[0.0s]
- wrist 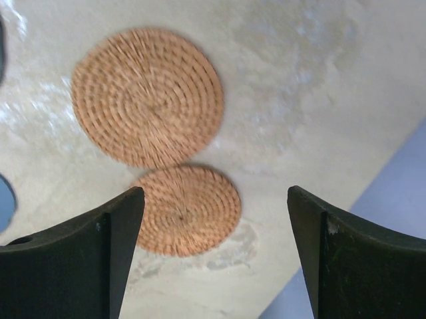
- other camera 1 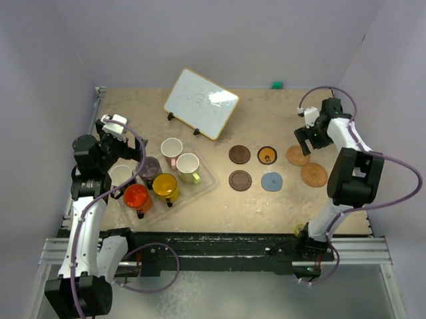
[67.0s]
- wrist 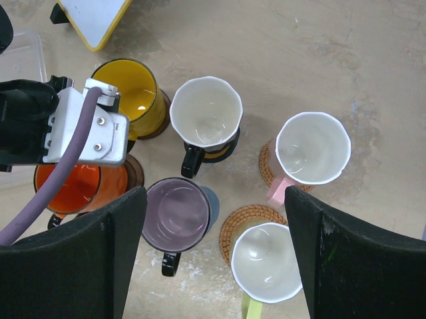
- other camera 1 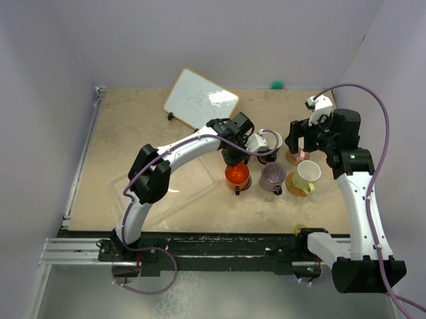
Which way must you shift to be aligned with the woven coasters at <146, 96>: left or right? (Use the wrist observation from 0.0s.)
left
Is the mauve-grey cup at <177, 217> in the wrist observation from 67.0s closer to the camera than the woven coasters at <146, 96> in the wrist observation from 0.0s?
nope
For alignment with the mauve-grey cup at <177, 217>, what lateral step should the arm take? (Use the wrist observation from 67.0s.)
5.9 cm to the left
